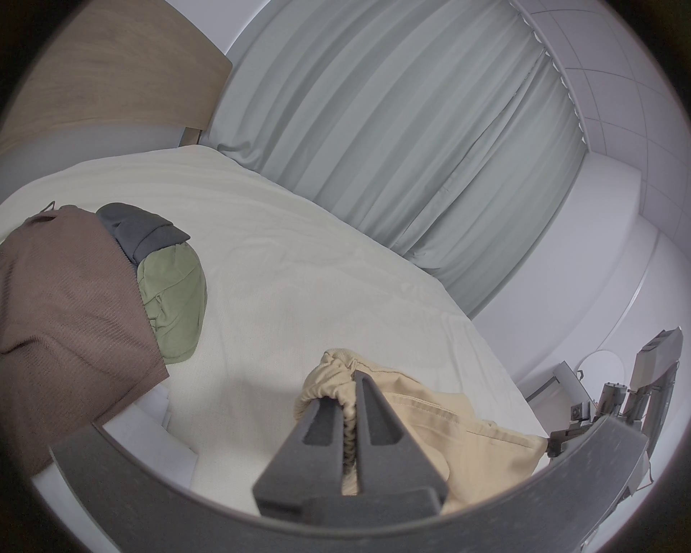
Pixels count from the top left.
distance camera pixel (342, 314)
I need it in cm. 36.9 centimetres
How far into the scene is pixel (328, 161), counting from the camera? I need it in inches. 37.0 inches
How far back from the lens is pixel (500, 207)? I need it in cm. 117.4 centimetres
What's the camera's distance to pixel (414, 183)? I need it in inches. 42.2 inches
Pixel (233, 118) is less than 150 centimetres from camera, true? yes
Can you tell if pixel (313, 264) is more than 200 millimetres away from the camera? yes
